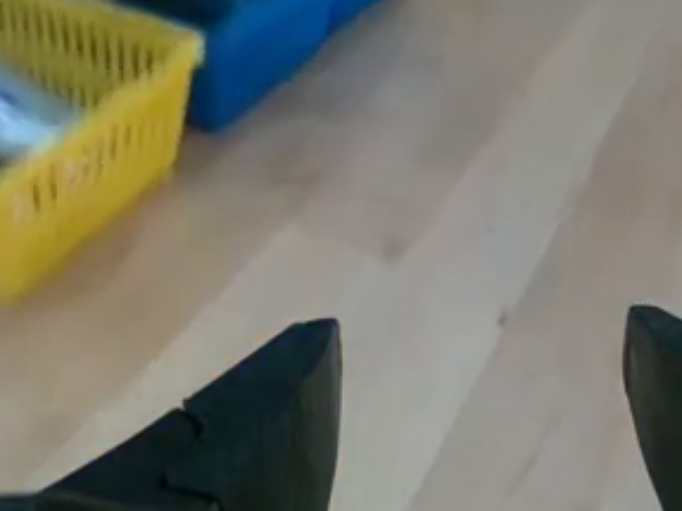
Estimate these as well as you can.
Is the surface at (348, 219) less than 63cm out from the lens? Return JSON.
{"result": true}

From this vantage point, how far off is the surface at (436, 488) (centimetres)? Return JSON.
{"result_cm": 22.4}

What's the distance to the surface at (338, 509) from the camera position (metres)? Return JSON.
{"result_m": 0.219}

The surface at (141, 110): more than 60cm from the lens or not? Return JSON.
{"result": false}

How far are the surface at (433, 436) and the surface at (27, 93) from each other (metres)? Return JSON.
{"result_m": 0.220}

